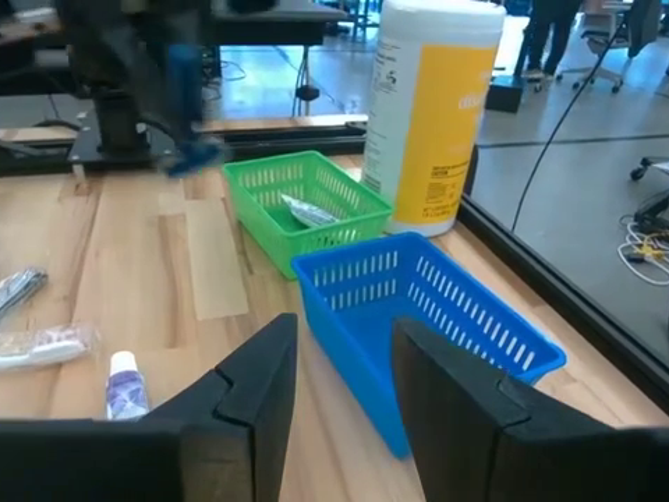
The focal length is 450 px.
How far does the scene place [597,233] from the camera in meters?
2.217

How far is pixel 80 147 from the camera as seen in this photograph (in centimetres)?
55.3

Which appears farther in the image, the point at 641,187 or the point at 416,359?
the point at 641,187

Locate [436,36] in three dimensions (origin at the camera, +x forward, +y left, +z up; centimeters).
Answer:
(36.9, -8.2, 17.2)

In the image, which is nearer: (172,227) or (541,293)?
(541,293)

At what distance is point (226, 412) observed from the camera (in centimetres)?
6.0

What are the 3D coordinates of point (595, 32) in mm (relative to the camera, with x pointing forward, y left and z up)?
(4564, -2559, 2141)

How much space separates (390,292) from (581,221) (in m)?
2.282

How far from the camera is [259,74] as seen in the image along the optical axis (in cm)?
404.3

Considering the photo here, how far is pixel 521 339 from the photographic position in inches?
11.46

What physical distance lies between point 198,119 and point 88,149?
1.318 feet

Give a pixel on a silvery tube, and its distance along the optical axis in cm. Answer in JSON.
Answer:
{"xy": [307, 209], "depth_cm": 45.2}

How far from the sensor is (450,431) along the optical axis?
0.242 feet

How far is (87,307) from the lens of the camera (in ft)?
1.133

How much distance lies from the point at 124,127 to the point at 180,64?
373 mm

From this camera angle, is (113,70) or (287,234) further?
(287,234)

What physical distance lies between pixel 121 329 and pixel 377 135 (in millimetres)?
283

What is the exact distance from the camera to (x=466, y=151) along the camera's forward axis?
0.438m
